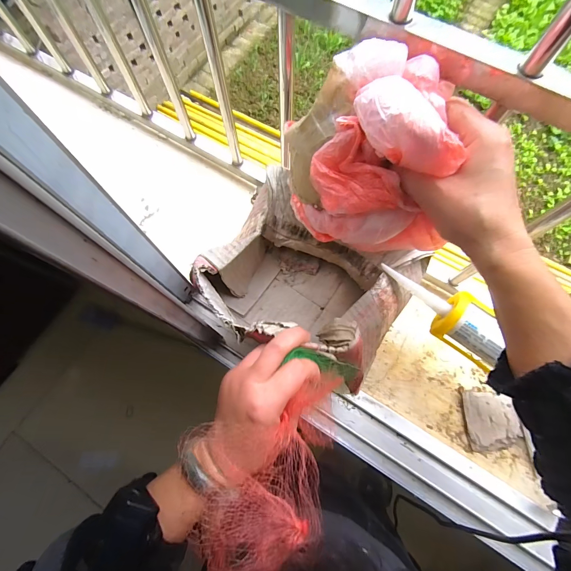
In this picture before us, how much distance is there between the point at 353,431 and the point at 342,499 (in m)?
0.212

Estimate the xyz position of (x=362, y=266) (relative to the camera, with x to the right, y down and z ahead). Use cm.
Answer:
(11.0, -2.7, 46.1)

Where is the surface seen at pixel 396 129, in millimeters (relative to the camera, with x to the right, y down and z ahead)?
(73, -103, 210)

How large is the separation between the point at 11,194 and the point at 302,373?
22.9 centimetres

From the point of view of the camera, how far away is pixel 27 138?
0.523ft

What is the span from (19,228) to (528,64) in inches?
11.92

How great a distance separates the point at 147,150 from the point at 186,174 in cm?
8.9

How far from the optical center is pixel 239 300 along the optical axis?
449mm

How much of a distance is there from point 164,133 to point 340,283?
0.446 meters

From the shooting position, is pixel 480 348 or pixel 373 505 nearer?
pixel 480 348

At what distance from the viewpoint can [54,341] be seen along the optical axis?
5.232 feet

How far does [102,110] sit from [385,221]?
0.637 m

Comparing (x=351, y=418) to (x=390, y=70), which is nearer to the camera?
(x=390, y=70)

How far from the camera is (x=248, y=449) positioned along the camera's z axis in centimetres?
26.2

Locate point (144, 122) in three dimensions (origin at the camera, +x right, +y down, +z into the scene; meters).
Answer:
(-0.265, -0.305, 0.599)

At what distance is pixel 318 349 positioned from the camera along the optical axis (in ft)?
1.005

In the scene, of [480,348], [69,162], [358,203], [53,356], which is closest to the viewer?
[69,162]

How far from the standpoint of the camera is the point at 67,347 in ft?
5.520

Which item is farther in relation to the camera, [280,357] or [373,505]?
[373,505]

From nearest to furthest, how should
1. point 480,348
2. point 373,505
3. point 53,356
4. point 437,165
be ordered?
point 437,165 → point 480,348 → point 373,505 → point 53,356

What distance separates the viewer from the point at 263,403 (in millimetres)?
264

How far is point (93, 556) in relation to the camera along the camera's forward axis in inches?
9.87

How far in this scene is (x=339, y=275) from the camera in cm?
49.8
